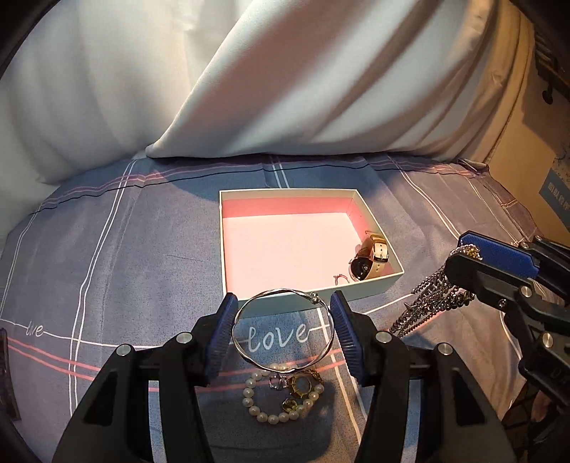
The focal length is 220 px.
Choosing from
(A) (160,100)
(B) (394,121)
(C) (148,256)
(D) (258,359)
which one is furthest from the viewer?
(B) (394,121)

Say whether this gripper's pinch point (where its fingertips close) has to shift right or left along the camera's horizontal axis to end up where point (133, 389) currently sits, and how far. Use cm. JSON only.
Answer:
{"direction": "left", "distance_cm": 5.0}

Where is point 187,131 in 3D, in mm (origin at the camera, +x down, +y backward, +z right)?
(-151, -256, -135)

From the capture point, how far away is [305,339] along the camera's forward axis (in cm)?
20.8

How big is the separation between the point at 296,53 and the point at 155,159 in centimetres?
35.3

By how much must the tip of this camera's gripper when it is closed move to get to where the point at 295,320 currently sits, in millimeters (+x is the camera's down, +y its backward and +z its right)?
(51, -90, 11)

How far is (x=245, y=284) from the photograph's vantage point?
9.51 inches

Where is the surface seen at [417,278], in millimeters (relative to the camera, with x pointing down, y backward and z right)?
(55, -268, 190)

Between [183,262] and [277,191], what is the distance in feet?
0.49

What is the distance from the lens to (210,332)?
8.1 centimetres

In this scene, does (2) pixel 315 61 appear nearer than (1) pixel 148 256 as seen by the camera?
Yes

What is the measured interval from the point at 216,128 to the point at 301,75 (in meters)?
0.14

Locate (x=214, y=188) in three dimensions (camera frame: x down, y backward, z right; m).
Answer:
(-0.084, -0.339, -0.114)

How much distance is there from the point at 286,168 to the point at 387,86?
0.788ft

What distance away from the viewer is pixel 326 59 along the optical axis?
19.4 cm

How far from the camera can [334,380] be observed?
0.18 metres

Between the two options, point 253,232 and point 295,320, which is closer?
point 295,320

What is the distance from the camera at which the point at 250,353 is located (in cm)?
18.8

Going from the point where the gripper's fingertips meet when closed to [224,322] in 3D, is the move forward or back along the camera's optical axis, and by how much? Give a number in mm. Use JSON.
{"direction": "back", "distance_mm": 37}

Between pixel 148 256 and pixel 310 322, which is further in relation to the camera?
pixel 148 256

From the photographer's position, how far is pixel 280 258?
10.70 inches

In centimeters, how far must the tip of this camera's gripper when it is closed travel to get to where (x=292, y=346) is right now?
10.1

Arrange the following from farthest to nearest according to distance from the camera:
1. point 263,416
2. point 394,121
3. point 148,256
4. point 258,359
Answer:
point 394,121, point 148,256, point 258,359, point 263,416

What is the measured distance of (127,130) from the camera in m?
0.30

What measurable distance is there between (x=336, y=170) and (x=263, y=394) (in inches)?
15.40

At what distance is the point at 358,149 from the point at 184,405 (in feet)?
1.56

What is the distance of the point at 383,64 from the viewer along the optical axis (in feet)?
0.75
